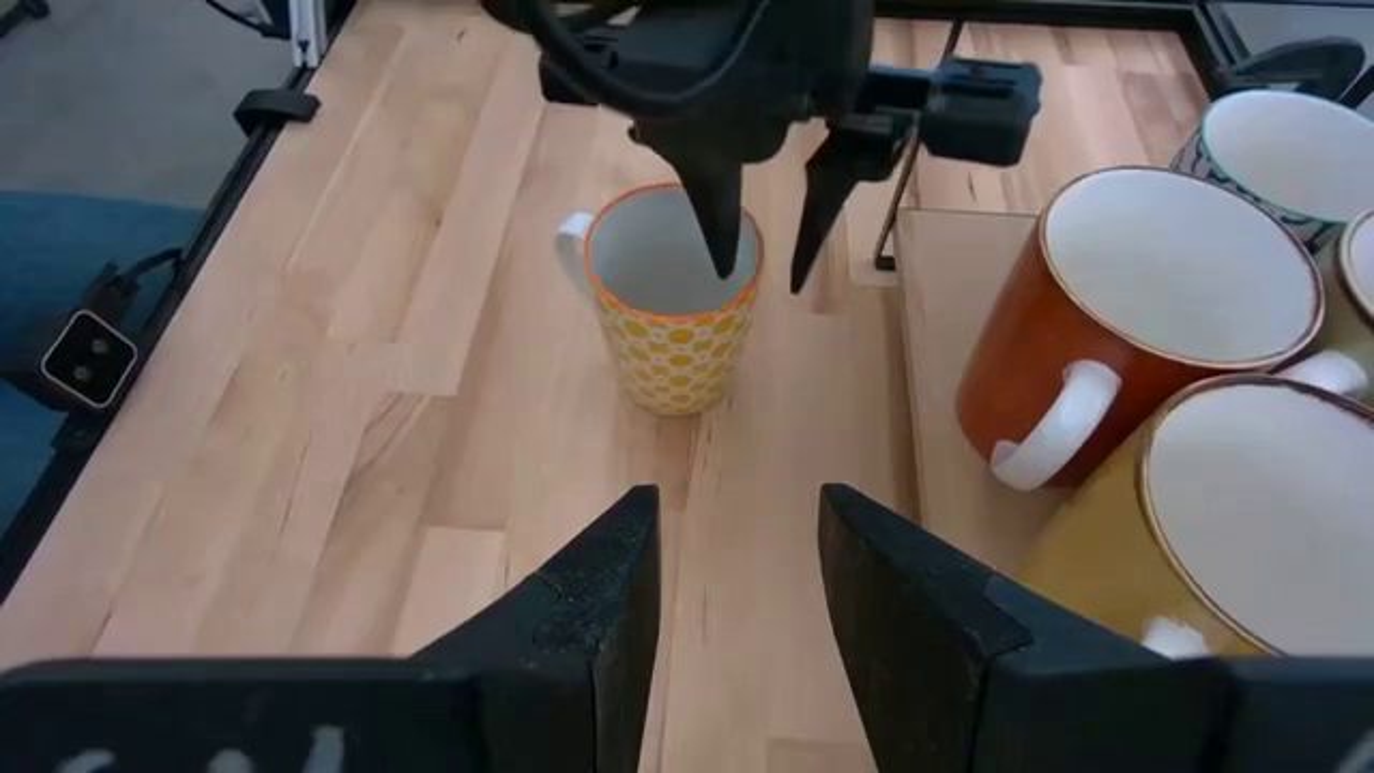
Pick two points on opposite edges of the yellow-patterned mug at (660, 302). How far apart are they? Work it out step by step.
True span ≈ 8.3 cm
Edge pixels: (603, 329), (763, 256)
Span in the image = √((763 − 603)² + (329 − 256)²) = 176 px
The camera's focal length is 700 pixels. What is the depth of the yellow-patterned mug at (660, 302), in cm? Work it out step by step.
Distance from the camera = focal length × true span ÷ span in the image = 700 × 8.3 ÷ 176 = 33.0 cm
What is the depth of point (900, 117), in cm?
24.5
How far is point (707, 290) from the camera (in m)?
0.38
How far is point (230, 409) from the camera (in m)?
0.40
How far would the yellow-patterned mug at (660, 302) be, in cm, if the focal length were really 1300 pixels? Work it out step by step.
Distance from the camera = focal length × true span ÷ span in the image = 1300 × 8.3 ÷ 176 = 61.3 cm
